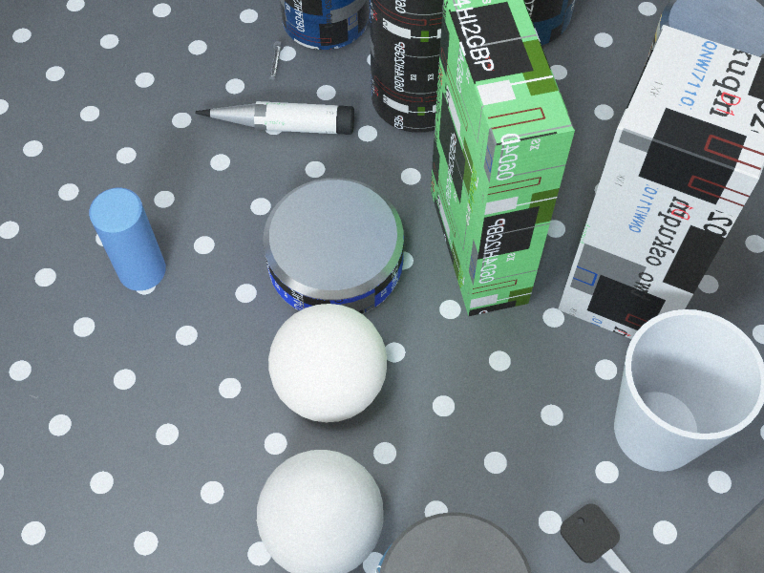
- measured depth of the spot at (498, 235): 55.6 centimeters.
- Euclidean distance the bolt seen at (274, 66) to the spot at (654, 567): 40.9 centimeters.
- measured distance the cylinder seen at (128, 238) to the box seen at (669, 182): 29.8 centimeters.
